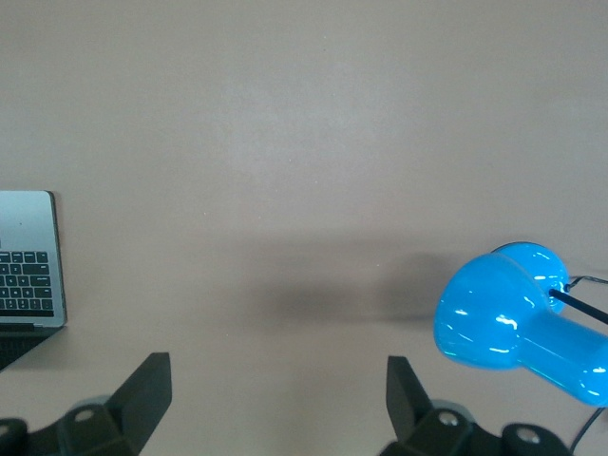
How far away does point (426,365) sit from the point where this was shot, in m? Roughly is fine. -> 0.57m
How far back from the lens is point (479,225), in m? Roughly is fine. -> 0.54m
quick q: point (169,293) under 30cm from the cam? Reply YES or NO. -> NO
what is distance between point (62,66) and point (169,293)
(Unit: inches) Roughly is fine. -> 14in
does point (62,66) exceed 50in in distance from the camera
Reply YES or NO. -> NO
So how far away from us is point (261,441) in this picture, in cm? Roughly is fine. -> 60cm
